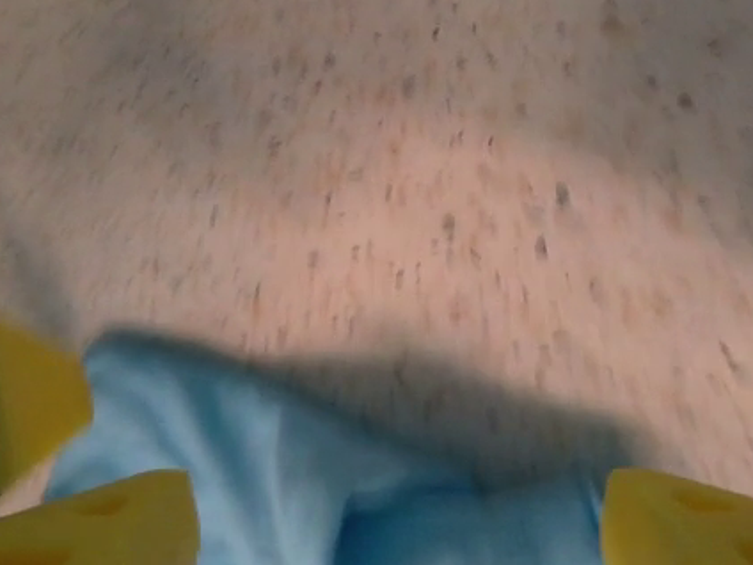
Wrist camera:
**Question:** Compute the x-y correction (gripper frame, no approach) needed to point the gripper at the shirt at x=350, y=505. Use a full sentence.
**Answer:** Move 0.009 m to the left and 0.041 m down.

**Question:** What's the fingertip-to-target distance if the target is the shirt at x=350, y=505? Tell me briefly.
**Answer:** Distance from the fingertips to the shirt at x=350, y=505: 0.057 m.

